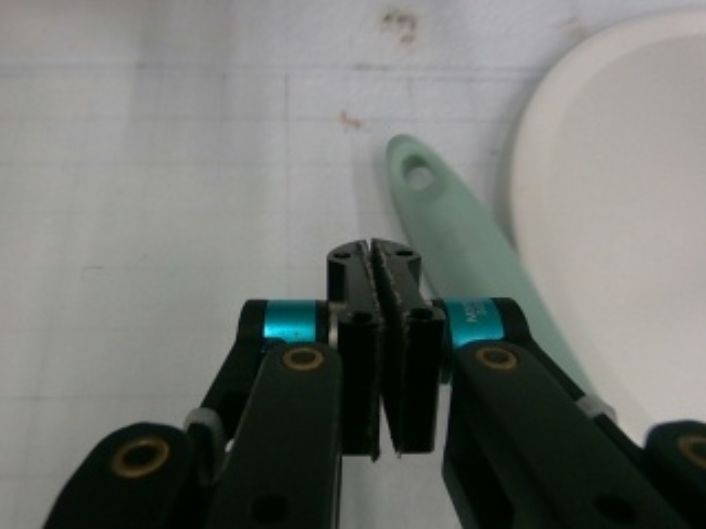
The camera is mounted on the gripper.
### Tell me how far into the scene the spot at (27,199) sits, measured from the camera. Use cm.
15.4 cm

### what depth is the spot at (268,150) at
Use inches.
6.8 in

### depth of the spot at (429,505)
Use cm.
13.0 cm

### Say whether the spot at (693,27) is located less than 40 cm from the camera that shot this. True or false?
true

